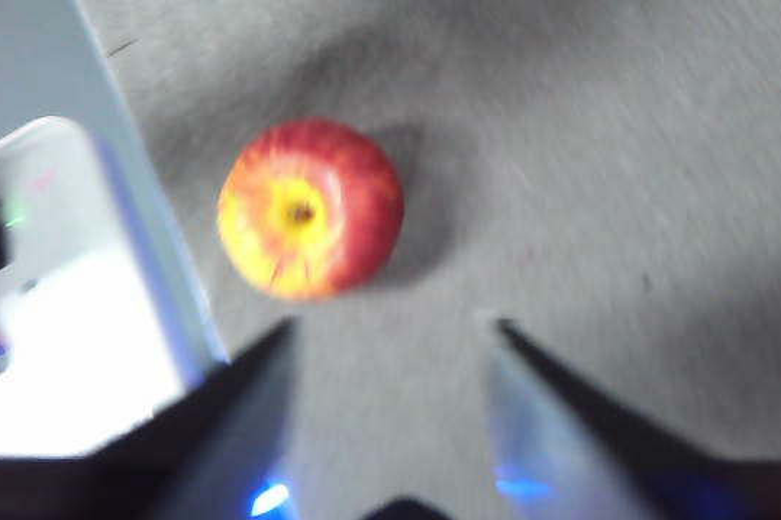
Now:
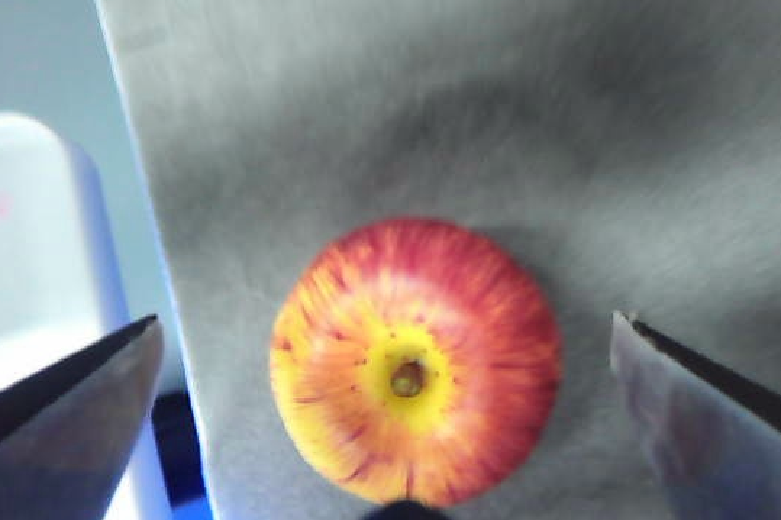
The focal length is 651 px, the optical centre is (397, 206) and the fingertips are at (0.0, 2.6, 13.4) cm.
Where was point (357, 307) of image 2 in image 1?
[261, 175]
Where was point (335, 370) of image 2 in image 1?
[252, 213]
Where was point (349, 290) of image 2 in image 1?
[255, 165]
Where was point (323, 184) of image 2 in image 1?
[258, 121]
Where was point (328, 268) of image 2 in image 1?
[243, 156]
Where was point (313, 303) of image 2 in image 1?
[236, 177]
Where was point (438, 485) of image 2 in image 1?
[325, 272]
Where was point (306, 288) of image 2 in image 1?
[233, 171]
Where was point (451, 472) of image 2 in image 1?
[331, 263]
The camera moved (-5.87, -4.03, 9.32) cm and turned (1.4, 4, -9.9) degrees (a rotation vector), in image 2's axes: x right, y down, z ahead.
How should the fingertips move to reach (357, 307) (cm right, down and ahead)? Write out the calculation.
In image 1: (261, 175)
Lens distortion: small
With the camera's turn undone = (261, 175) rotated by (-1.4, -4, 9.9) degrees = (219, 163)
Parallax in y = 163 - 307 = -144 px
Pixels from centre = 163 - 206 = -43 px
Depth = (focal length * move down - pixels from centre * move ahead) / parallax = (651 * (-4.03) - (-43) * 9.32) / (-144) = (-2623.53 - (-400.76)) / (-144) = -2222.77 / (-144) = 15.4 cm
Right of the camera = (x - centre x) * depth / focal length = (357 - 397) * 15.4 / 651 = -0.9 cm
Down from the camera = (y - centre y) * depth / focal length = (307 - 206) * 15.4 / 651 = 2.4 cm
From the fingertips = (right, down, depth) - fingertips = (-0.9, 2.4, 15.4) - (0.0, 2.6, 13.4) = (-0.9, -0.2, 2.0) cm
Between the fingers? no
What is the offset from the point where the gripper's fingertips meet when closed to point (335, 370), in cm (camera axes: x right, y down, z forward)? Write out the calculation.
In image 1: (252, 213)
Lens distortion: small
With the camera's turn undone = (252, 213) rotated by (-1.4, -4, 9.9) degrees = (203, 200)
Parallax in y = 200 - 370 = -170 px
Pixels from centre = 200 - 206 = -6 px
Depth = (focal length * move down - pixels from centre * move ahead) / parallax = (651 * (-4.03) - (-6) * 9.32) / (-170) = (-2623.53 - (-55.92)) / (-170) = -2567.61 / (-170) = 15.1 cm
Right of the camera = (x - centre x) * depth / focal length = (335 - 397) * 15.1 / 651 = -1.4 cm
Down from the camera = (y - centre y) * depth / focal length = (370 - 206) * 15.1 / 651 = 3.8 cm
From the fingertips = (right, down, depth) - fingertips = (-1.4, 3.8, 15.1) - (0.0, 2.6, 13.4) = (-1.4, 1.2, 1.7) cm
Between the fingers? maybe
